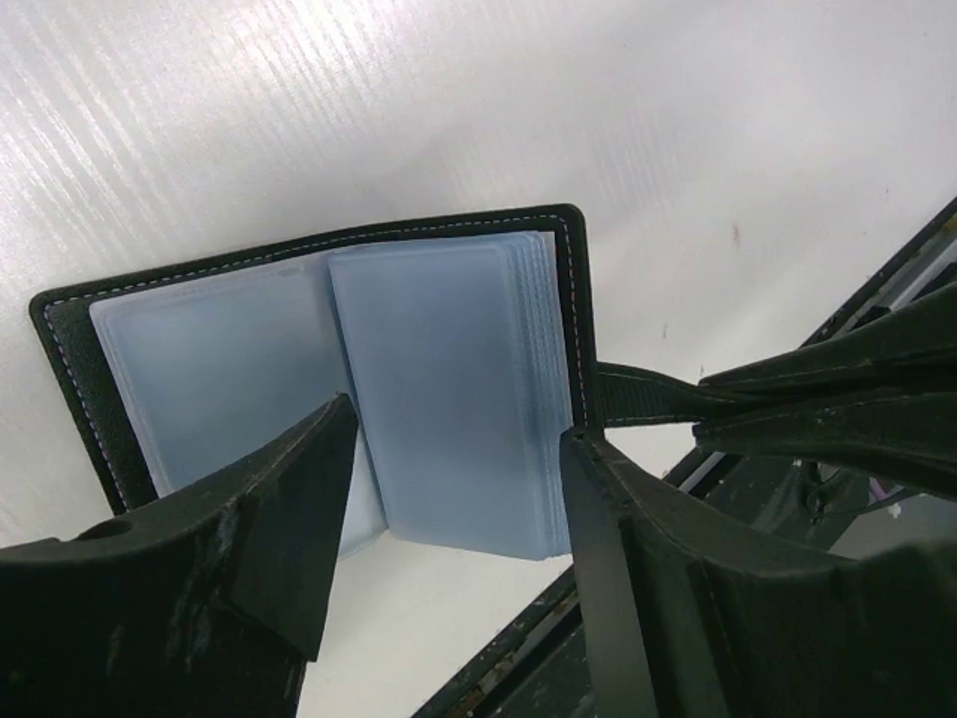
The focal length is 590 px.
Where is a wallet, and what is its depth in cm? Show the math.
Position in the image: (450, 322)
Endpoints: (84, 438), (596, 374)
Apparent span = √((596 − 84)² + (438 − 374)²) = 516 px
True span ≈ 13.3 cm
Depth = focal length × true span / apparent span = 590 × 13.3 / 516 = 15.2 cm
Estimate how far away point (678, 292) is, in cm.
26.3
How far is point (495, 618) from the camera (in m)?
0.24
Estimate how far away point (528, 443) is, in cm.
15.7
